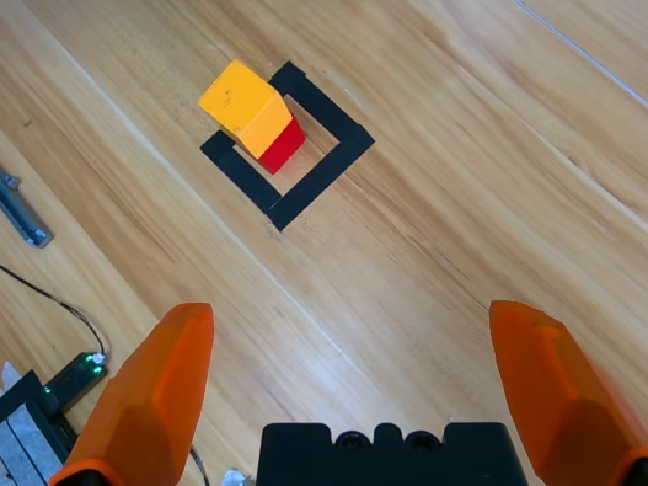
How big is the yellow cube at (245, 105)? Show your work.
Actual span ≈ 5.4 cm
Opposite edges: (216, 79), (278, 135)
Apparent span = sqrt((278 - 216)^2 + (135 - 79)^2) = 84 px
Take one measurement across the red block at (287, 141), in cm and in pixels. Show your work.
Actual span ≈ 4.1 cm
Opposite edges: (266, 169), (300, 126)
Apparent span = sqrt((300 - 266)^2 + (169 - 126)^2) = 55 px
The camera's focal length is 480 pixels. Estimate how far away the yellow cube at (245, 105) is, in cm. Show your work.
Distance from the camera = focal length * actual span / apparent span = 480 * 5.4 / 84 = 30.9 cm
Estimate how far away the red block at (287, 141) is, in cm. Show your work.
Distance from the camera = focal length * actual span / apparent span = 480 * 4.1 / 55 = 35.8 cm
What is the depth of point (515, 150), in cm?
35.8
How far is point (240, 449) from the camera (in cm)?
36.3
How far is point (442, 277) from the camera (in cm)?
35.5
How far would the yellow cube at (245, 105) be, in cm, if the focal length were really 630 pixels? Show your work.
Distance from the camera = focal length * actual span / apparent span = 630 * 5.4 / 84 = 40.5 cm
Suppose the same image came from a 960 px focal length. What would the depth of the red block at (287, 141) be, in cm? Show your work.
Distance from the camera = focal length * actual span / apparent span = 960 * 4.1 / 55 = 71.6 cm
